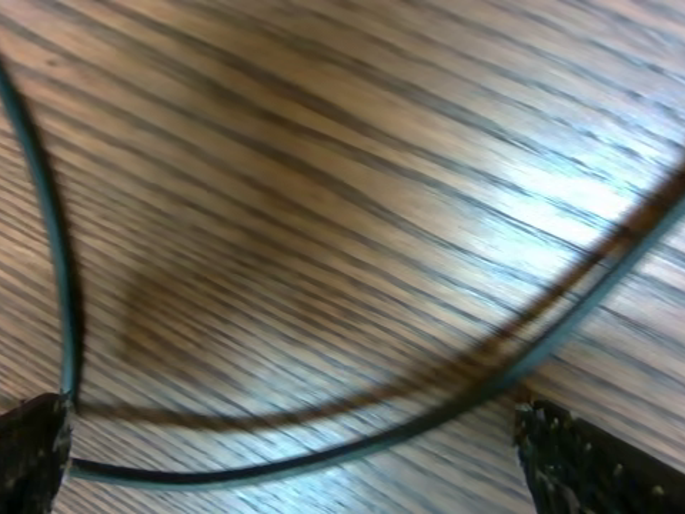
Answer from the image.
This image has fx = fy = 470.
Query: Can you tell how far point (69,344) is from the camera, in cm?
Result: 10.9
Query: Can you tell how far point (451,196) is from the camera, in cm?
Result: 9.7
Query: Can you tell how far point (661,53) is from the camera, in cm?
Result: 8.9
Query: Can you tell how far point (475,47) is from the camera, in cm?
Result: 9.2
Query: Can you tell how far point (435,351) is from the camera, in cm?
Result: 10.2
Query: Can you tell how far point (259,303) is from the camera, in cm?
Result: 10.4
